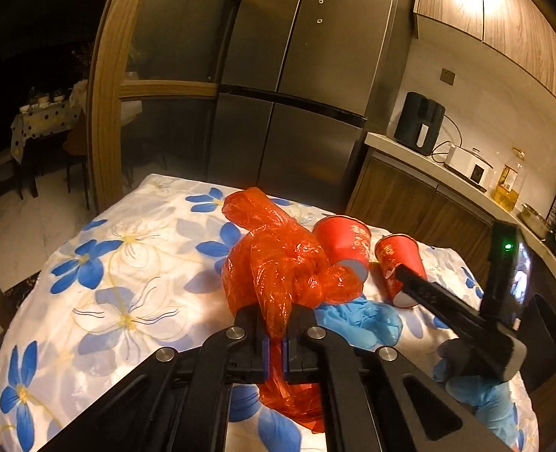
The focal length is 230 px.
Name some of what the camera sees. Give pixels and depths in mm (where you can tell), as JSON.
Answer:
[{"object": "dark bin", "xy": [551, 328]}, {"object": "steel fridge", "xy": [295, 101], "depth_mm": 777}, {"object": "crumpled red plastic bag", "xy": [282, 267], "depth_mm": 111}]

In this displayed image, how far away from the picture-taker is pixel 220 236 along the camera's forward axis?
28.9 centimetres

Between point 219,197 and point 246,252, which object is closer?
point 246,252

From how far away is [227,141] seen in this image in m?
1.022

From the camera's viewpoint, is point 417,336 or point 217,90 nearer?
point 417,336

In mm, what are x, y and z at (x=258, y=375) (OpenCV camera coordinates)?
(-6, 50, 65)

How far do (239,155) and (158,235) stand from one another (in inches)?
32.56

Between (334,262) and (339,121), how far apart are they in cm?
64.7

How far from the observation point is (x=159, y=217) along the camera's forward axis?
0.288m

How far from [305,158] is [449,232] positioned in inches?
25.86

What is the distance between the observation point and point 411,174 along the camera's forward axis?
0.758 m

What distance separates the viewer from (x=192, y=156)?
1174 mm

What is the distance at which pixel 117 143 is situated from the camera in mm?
709

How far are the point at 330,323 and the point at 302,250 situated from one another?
0.348 feet

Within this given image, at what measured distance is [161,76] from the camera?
2.543 ft

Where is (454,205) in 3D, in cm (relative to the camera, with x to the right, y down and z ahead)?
(68.4, -8.5, 69.2)

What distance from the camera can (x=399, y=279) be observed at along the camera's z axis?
8.55 inches

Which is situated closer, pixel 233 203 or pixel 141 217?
pixel 233 203
